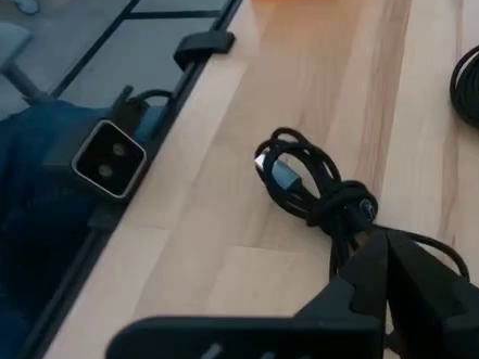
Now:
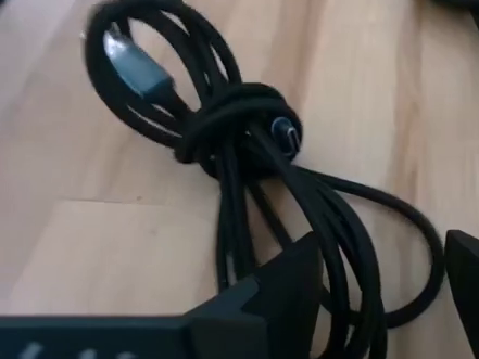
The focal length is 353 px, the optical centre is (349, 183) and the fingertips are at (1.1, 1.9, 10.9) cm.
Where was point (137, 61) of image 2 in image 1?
[283, 170]
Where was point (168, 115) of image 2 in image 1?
[300, 199]
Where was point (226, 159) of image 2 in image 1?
[336, 225]
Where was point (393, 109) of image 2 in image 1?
[440, 193]
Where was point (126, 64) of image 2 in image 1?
[278, 173]
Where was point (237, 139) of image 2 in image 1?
[341, 212]
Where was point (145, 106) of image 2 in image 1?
[287, 195]
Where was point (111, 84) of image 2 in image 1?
[271, 185]
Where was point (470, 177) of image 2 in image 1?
out of view
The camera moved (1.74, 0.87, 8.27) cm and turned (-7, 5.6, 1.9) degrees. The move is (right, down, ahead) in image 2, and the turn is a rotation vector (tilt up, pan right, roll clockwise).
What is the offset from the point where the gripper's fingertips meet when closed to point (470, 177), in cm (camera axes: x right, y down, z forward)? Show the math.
In image 1: out of view, so can't triangulate
Depth ≈ 12.3 cm
Right of the camera = (x − centre x) × depth / focal length = (470 − 349) × 12.3 / 353 = 4.2 cm
Down from the camera = (y − centre y) × depth / focal length = (177 − 183) × 12.3 / 353 = -0.2 cm
Offset = (right, down, depth) − fingertips = (4.2, -0.2, 12.3) − (1.1, 1.9, 10.9) = (3.1, -2.1, 1.4) cm
Between the fingers? no
